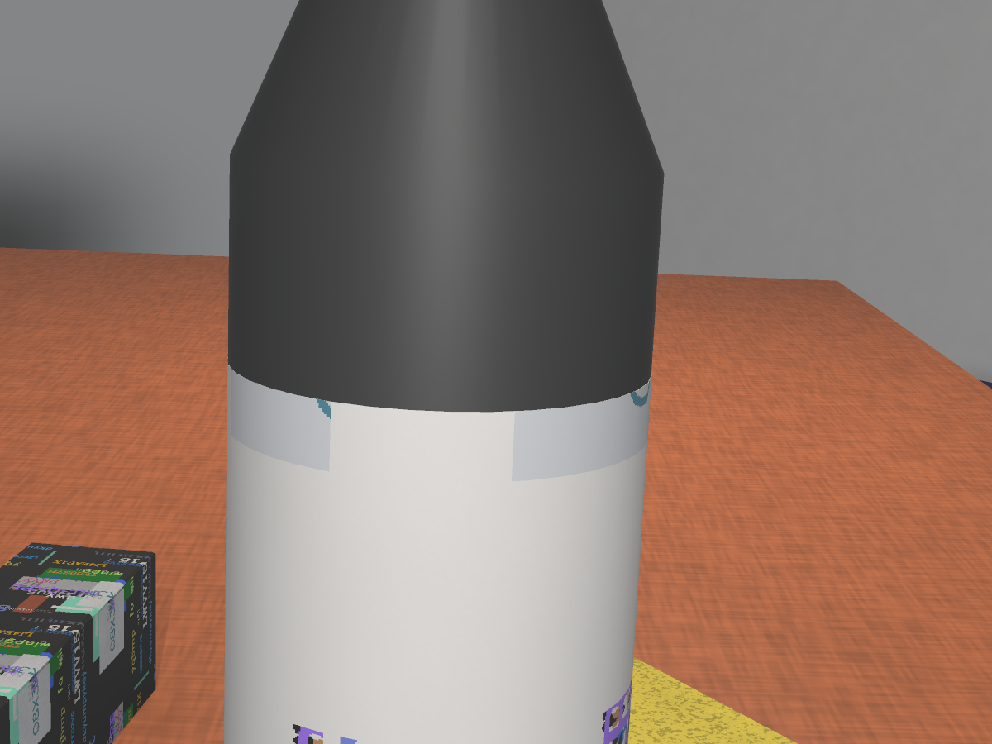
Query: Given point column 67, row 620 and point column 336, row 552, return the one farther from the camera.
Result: My answer is point column 67, row 620.
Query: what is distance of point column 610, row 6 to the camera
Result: Around 4795 mm.
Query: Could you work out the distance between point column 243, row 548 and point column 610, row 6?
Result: 4657 mm
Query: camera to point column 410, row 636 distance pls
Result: Approximately 269 mm.
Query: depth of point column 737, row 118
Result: Point column 737, row 118 sits about 4500 mm away.
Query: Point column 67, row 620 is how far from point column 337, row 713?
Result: That's roughly 197 mm.
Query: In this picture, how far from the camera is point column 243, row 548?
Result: 284 mm.
